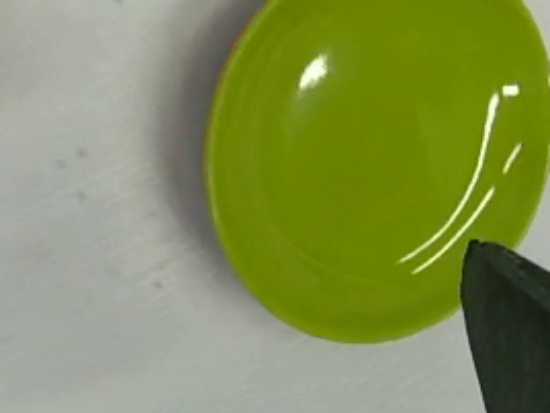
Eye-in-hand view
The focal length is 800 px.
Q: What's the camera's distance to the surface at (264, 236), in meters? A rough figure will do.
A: It's 0.30 m away.
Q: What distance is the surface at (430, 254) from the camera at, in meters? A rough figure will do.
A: I'd say 0.33 m.
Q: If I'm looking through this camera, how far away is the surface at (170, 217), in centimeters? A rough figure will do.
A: Its depth is about 30 cm.
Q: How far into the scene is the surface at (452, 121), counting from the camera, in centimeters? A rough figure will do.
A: Somewhere near 33 cm.
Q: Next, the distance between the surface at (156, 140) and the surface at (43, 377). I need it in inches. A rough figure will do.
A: Somewhere around 4 in.
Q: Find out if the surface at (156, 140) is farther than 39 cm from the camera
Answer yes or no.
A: No
